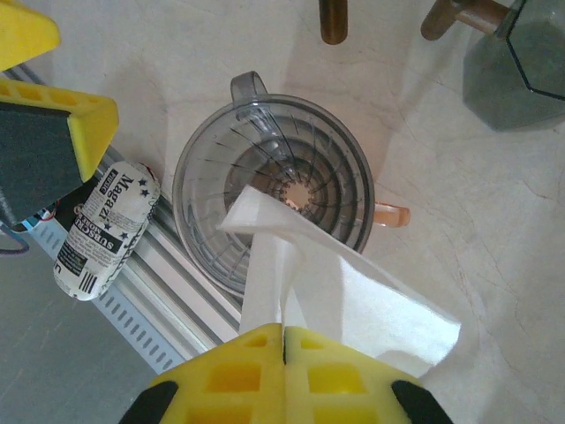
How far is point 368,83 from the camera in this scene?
311mm

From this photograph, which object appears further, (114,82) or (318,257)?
(114,82)

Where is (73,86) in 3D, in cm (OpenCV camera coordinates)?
(-23.2, -14.4, 38.9)

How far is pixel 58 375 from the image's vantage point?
43.5cm

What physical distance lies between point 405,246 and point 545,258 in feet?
0.37

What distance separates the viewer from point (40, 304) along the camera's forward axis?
43.3 centimetres

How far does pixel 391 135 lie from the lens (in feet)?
1.02

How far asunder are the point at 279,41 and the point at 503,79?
0.20 metres

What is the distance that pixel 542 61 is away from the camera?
276 mm

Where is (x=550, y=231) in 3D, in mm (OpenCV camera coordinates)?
(227, 16, 286)

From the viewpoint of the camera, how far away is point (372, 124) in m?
0.31

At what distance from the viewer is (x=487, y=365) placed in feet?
1.01

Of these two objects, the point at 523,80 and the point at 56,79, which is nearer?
the point at 523,80

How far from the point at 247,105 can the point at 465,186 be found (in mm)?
220

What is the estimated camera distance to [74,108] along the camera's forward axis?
146 millimetres

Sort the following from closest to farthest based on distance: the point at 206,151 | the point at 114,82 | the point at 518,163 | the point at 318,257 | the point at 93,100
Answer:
1. the point at 318,257
2. the point at 93,100
3. the point at 206,151
4. the point at 518,163
5. the point at 114,82

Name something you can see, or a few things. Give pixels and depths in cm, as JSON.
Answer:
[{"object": "printed packet", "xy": [101, 230], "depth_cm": 34.9}, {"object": "dripper", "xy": [213, 169], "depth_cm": 18.9}, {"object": "grey cup", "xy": [521, 71], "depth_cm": 20.0}, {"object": "table", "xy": [459, 239], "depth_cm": 30.4}, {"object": "white coffee filter", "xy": [353, 301], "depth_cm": 13.7}]

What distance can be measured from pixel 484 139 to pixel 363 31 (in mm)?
141
